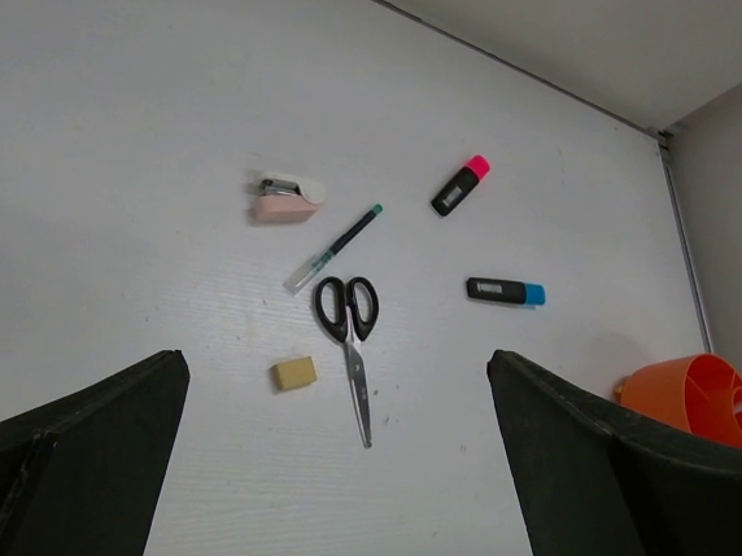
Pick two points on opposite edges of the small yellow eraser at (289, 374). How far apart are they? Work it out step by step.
True span: about 3.5 cm
Opposite edges: (274, 379), (314, 368)
Apparent span = sqrt((314 - 274)^2 + (379 - 368)^2) = 41 px
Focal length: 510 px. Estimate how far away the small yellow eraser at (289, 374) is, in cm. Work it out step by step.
Distance from the camera = focal length * true span / apparent span = 510 * 3.5 / 41 = 43.5 cm
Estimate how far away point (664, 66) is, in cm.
75.1
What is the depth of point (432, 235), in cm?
55.6
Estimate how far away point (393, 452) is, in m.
0.457
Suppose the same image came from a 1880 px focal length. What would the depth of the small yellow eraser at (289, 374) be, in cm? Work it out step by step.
Distance from the camera = focal length * true span / apparent span = 1880 * 3.5 / 41 = 160.5 cm
